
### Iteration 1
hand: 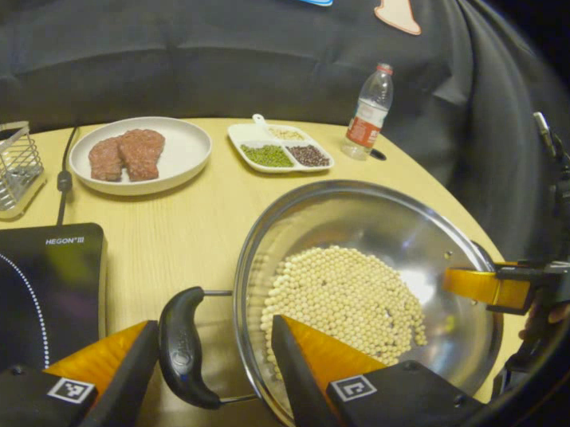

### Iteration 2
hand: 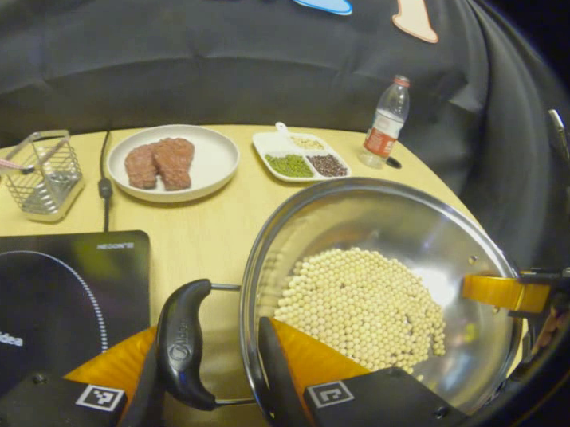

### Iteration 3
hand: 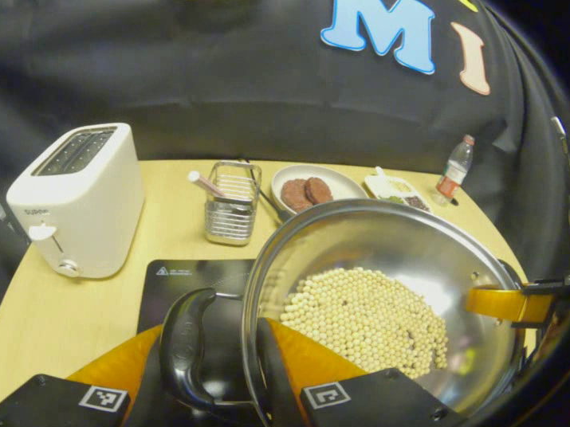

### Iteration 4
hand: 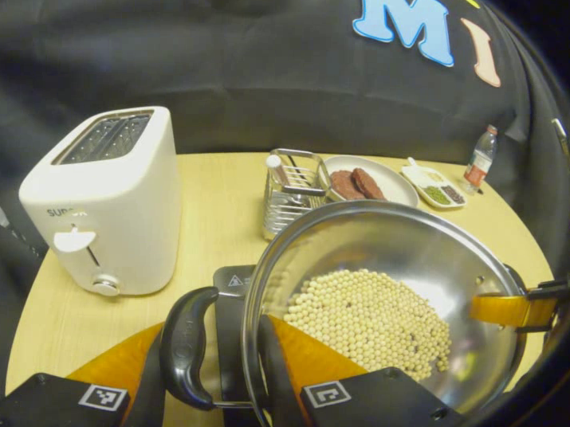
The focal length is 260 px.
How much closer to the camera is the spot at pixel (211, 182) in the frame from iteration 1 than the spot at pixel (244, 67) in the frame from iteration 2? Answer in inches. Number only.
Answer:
4.5

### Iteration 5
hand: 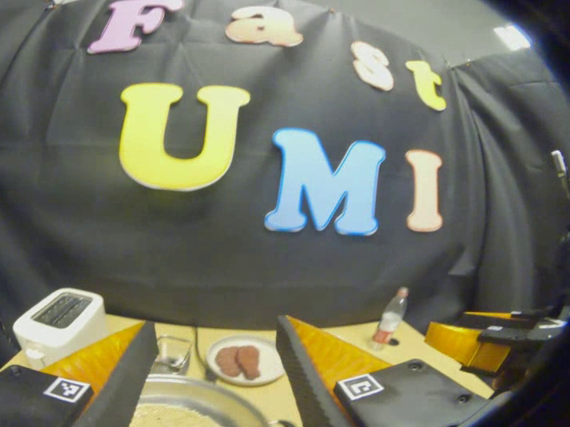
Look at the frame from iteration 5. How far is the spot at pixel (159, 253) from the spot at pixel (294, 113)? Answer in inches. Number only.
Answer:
23.2
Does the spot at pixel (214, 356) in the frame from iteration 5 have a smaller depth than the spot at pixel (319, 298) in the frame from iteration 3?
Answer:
No.
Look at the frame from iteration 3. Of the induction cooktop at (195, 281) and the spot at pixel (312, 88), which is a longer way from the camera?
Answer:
spot at pixel (312, 88)
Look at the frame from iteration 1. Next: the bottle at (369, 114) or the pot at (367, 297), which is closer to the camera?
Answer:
pot
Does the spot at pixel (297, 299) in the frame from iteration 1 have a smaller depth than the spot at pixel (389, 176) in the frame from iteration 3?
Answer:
Yes.
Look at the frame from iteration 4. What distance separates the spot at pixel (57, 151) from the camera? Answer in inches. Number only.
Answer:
7.1
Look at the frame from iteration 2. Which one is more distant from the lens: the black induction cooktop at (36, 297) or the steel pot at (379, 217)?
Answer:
steel pot
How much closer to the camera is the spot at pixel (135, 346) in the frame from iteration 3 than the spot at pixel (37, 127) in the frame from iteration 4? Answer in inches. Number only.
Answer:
8.6
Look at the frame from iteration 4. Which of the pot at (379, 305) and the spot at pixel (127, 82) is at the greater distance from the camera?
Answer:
spot at pixel (127, 82)
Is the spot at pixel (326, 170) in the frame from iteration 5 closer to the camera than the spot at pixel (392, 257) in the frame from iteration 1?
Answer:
No.
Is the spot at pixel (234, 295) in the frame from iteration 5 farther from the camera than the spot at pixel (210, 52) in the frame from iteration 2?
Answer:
Yes.
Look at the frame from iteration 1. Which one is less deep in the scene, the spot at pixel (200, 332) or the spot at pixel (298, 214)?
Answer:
spot at pixel (200, 332)
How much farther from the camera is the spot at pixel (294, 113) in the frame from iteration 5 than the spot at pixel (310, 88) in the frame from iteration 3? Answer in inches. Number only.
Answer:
6.3
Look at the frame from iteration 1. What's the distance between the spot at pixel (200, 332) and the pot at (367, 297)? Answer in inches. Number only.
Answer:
6.4
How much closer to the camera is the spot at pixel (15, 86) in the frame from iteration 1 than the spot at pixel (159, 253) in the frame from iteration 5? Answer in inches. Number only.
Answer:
15.7
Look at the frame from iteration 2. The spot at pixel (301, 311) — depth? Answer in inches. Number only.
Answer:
8.1
